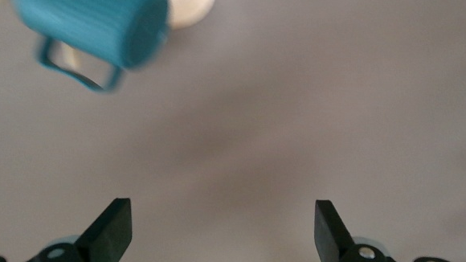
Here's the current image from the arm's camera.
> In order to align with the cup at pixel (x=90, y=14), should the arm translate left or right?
left
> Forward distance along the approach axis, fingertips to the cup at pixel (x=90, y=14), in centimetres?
8.1
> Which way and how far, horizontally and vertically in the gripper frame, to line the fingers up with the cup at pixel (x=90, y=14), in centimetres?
left: 10.7 / up: 11.0
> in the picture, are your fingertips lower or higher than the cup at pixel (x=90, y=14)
lower
